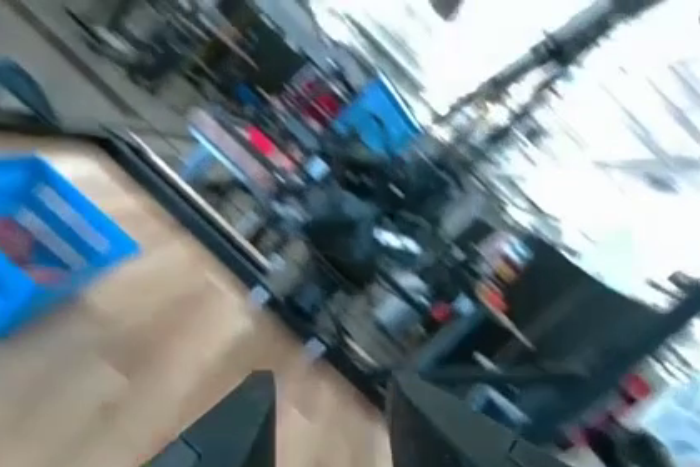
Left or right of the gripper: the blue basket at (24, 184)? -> Relative to my fingers, the blue basket at (24, 184) is on my left.
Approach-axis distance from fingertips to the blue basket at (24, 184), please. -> Counting only the direction the gripper points, the blue basket at (24, 184) is ahead of the jaw tips by 34 cm.
